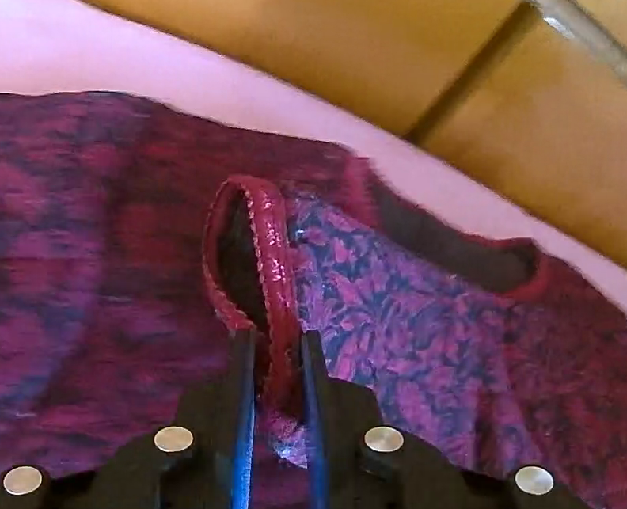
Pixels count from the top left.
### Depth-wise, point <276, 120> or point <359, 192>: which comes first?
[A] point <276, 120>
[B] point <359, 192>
B

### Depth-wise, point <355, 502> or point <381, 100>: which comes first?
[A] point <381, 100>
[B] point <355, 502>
B

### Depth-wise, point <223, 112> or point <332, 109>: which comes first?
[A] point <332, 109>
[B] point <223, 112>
B

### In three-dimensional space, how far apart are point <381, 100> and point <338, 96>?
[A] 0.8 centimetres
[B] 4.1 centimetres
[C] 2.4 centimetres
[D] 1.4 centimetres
B

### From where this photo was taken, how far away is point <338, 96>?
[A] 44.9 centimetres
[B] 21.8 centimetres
A

